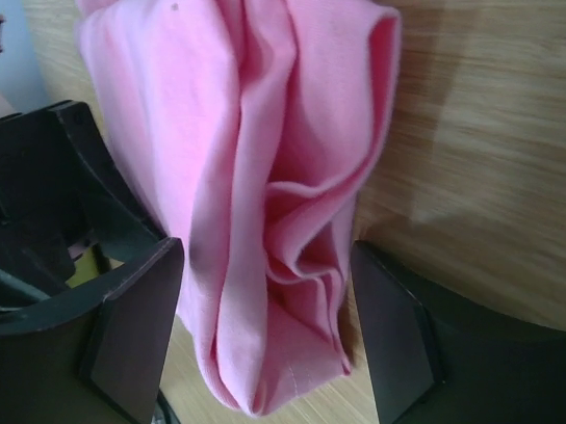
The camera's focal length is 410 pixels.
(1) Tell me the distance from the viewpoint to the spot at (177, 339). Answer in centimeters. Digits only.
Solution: 44.1
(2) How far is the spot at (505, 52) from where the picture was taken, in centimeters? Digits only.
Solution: 9.1
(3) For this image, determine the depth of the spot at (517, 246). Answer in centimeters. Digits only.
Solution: 10.4
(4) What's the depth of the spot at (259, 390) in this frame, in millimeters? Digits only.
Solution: 162
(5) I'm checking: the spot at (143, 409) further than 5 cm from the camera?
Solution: Yes
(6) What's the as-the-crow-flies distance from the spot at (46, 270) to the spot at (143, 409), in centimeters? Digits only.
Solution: 11.1
